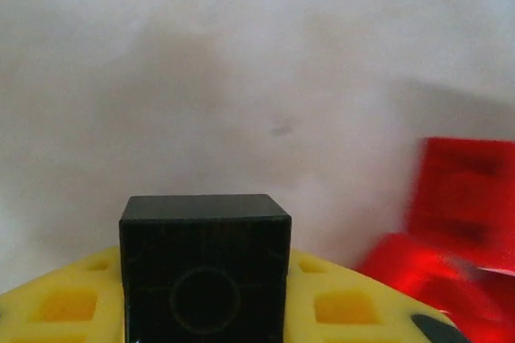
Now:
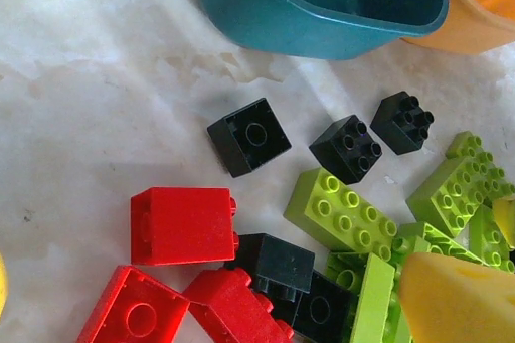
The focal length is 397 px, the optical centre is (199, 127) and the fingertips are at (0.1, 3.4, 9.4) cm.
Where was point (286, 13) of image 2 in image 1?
out of view
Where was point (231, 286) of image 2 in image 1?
out of view
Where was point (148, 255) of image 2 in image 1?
[459, 241]
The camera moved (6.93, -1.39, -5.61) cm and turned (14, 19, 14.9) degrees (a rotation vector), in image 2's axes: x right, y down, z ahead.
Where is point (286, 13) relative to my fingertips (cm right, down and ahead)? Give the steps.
Same point in image 1: out of view, so can't triangulate
Depth by eye ≈ 19.7 cm
Right of the camera = (x - centre x) · depth / focal length = (286 - 199) · 19.7 / 397 = 4.3 cm
Down from the camera = (y - centre y) · depth / focal length = (13 - 127) · 19.7 / 397 = -5.7 cm
Offset = (right, down, depth) - fingertips = (4.3, -5.7, 19.7) - (0.1, 3.4, 9.4) = (4.2, -9.1, 10.3) cm
Would closing now pinch that exact spot? no
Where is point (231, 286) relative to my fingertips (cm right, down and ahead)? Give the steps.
Same point in image 1: out of view, so can't triangulate
Depth by eye ≈ 17.0 cm
Right of the camera = (x - centre x) · depth / focal length = (231 - 199) · 17.0 / 397 = 1.4 cm
Down from the camera = (y - centre y) · depth / focal length = (286 - 127) · 17.0 / 397 = 6.8 cm
Offset = (right, down, depth) - fingertips = (1.4, 6.8, 17.0) - (0.1, 3.4, 9.4) = (1.3, 3.4, 7.6) cm
Would closing now pinch that exact spot? no
